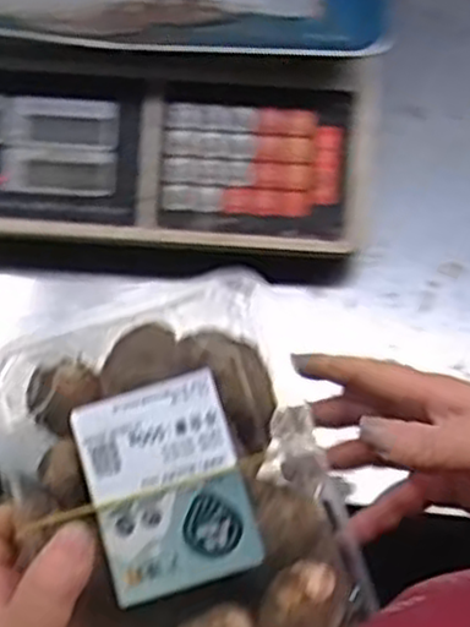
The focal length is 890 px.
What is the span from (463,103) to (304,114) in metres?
0.15

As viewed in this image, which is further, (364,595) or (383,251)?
(383,251)

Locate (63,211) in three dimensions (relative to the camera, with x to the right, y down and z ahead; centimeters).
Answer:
(-10.7, -6.4, 55.5)

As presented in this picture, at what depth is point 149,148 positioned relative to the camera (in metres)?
0.55

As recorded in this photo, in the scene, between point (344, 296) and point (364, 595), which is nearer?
point (364, 595)

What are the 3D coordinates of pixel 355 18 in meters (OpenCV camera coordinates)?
(0.074, -0.180, 0.539)

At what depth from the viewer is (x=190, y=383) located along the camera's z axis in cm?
36.8

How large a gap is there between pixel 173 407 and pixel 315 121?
9.83 inches

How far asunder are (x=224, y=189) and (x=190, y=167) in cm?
2.5

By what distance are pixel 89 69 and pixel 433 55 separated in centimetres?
25.7

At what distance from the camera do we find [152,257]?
57.7 centimetres

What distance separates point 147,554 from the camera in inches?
14.14

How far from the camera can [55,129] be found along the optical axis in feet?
1.80

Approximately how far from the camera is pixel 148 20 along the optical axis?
1.762 feet

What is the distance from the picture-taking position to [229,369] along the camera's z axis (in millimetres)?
376

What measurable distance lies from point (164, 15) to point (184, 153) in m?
0.08

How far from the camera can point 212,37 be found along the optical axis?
20.68 inches

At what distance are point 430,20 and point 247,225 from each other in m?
0.24

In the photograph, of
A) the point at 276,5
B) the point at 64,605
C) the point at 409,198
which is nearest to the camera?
the point at 64,605

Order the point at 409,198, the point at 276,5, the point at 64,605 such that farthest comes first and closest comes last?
the point at 409,198, the point at 276,5, the point at 64,605

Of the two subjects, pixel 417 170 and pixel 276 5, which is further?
pixel 417 170

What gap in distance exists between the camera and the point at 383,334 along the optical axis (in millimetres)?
572

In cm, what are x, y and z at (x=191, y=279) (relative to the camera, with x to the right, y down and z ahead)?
(-2.8, -2.2, 57.6)
